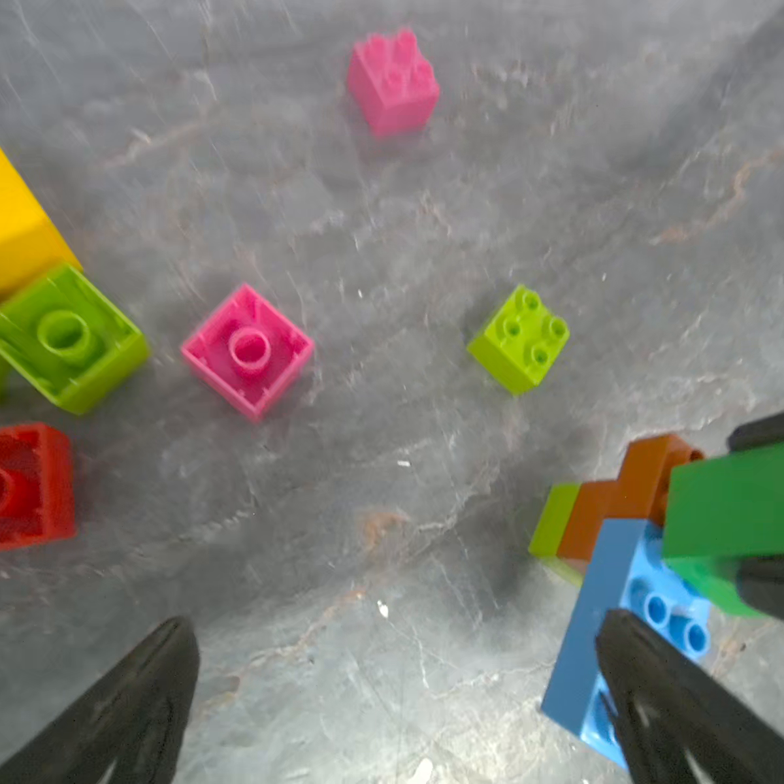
If crop_x is updated from the pink brick near (x=391, y=80)'s center x to the green square lego brick near (x=64, y=336)'s center x, does the crop move toward the right or left?
(a) right
(b) left
Answer: (b) left
If I stand where the camera is, which way do I move my hand to go from the green square lego brick near (x=64, y=336) to the pink brick near (x=391, y=80), right or left?
(a) right
(b) left
Answer: (a) right
